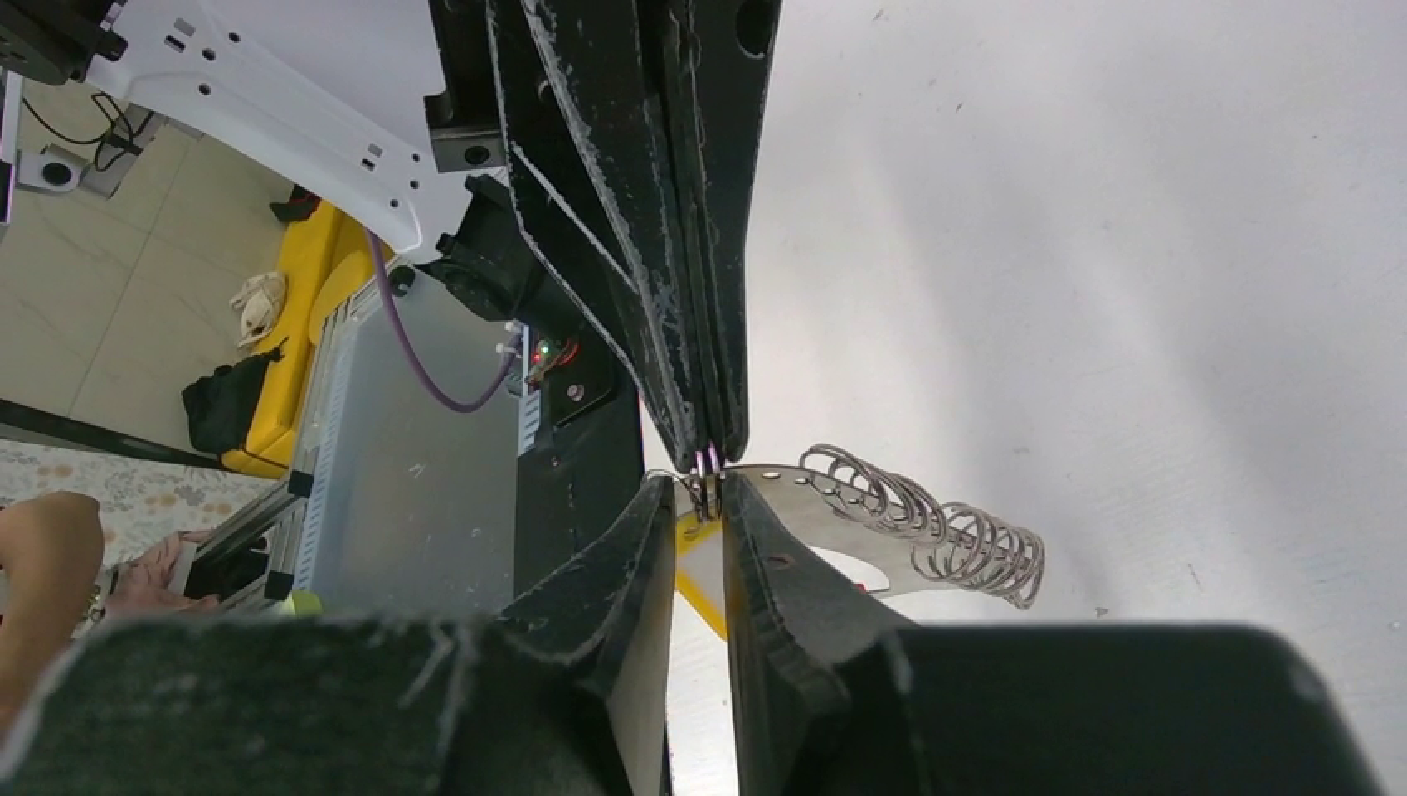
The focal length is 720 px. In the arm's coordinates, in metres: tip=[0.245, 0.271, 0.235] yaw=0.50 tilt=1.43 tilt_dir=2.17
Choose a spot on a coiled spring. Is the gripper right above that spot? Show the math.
Coiled spring: pixel (929, 523)
Spot straight below the gripper: (703, 493)
Error right in the picture ≈ 0.020 m
Error up in the picture ≈ 0.011 m (measured in the arm's xy plane; from this camera angle, the point appears below the landing spot)
Picture right, in the arm's axes = (cos(yaw), sin(yaw)) = (cos(0.50), sin(0.50)) = (0.878, 0.479)
Picture up, in the arm's axes = (-sin(yaw), cos(yaw)) = (-0.479, 0.878)
Move = error right × picture right + error up × picture up = 0.020 × (0.878, 0.479) + 0.011 × (-0.479, 0.878) = (0.012, 0.019) m
Goal = tip + move = (0.245, 0.271) + (0.012, 0.019) = (0.257, 0.290) m
Length of the move = √(0.012² + 0.019²) = 0.022 m
Lined up (within 0.02 m)? 0.022 ≥ 0.02, so no
